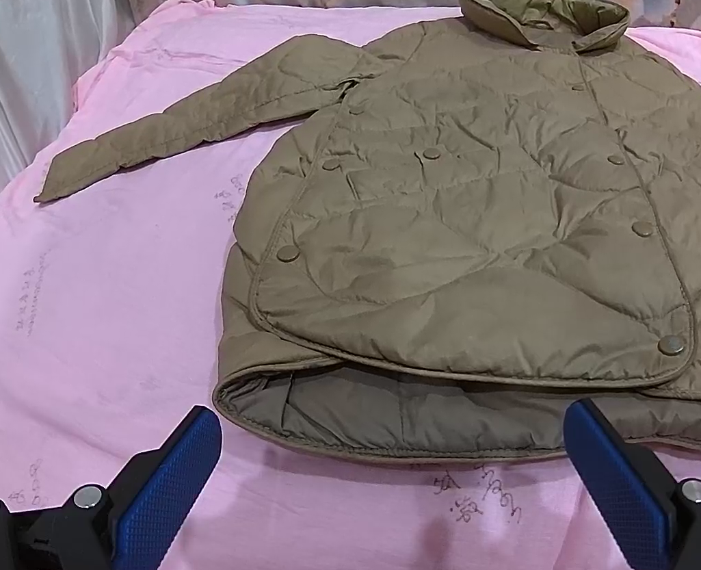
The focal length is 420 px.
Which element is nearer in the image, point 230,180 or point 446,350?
point 446,350

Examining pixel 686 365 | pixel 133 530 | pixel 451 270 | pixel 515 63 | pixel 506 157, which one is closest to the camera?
pixel 133 530

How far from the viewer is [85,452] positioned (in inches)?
7.89

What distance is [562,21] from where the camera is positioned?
0.466m

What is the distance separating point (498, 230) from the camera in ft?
0.772

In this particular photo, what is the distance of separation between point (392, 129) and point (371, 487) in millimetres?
271

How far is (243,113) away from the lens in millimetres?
410

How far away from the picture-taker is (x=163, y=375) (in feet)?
0.761

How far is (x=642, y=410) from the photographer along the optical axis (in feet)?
0.445

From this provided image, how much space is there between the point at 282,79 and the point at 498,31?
27.8cm

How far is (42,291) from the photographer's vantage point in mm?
299

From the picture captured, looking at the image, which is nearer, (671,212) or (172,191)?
(671,212)

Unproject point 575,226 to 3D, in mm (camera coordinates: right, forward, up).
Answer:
(132, 222, 36)

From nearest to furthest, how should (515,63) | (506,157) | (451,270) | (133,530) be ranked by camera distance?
1. (133,530)
2. (451,270)
3. (506,157)
4. (515,63)

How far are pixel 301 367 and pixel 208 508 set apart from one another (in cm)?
8.5

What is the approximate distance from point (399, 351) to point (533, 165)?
19.6cm

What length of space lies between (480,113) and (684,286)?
23.5 cm

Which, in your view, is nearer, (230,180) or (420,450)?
(420,450)

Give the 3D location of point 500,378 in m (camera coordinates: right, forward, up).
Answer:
(0.058, 0.154, -0.036)

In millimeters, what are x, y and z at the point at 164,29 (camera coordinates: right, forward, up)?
(-335, 584, 444)

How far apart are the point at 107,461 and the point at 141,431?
0.029 m

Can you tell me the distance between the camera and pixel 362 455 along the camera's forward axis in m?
0.160

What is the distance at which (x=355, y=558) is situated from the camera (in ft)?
0.488
